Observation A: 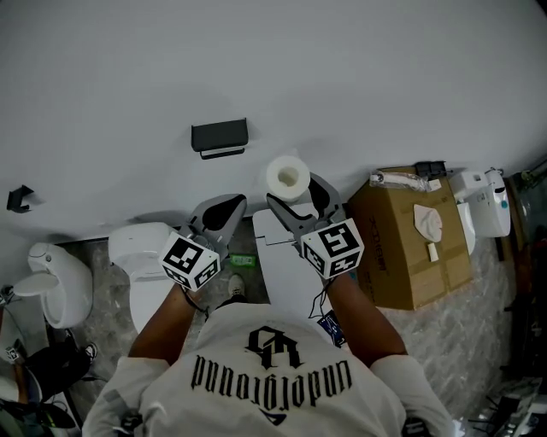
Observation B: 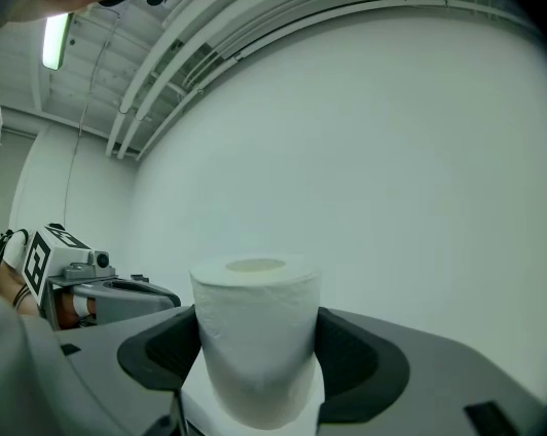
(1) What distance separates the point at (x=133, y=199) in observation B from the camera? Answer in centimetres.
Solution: About 151.7 centimetres
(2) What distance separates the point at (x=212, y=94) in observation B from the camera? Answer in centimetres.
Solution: About 91.8 centimetres
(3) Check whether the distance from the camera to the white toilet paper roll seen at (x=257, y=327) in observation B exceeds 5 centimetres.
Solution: Yep
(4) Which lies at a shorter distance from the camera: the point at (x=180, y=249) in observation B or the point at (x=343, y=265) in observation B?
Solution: The point at (x=343, y=265) in observation B
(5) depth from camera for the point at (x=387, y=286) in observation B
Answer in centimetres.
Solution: About 28.9 centimetres
